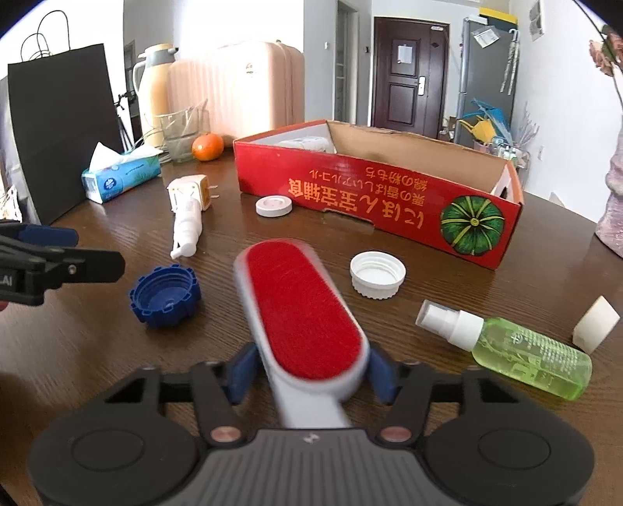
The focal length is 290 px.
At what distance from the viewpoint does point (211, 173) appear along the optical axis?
446 millimetres

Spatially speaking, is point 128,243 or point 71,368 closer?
point 71,368

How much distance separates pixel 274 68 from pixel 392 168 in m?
0.367

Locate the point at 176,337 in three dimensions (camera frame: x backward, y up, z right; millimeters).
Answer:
(-178, -38, -92)

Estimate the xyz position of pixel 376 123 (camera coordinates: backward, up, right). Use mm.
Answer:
(-4188, 2593, 1056)

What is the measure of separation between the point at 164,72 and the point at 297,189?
596 mm

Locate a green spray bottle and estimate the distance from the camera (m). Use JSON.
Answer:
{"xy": [518, 350], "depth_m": 0.132}

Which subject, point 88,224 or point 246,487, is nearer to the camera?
point 246,487

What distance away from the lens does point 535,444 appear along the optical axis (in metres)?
0.042

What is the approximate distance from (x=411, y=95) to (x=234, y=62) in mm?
4391

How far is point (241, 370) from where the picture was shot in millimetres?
104

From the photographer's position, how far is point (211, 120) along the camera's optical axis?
521mm

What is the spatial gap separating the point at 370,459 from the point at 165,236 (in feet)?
0.987

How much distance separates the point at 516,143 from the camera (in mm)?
1565

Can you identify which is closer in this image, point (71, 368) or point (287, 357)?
point (287, 357)

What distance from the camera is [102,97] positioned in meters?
0.378

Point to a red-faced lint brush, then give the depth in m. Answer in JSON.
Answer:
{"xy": [304, 311], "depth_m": 0.146}

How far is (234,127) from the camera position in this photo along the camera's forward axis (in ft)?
1.688

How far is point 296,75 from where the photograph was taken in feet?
1.576
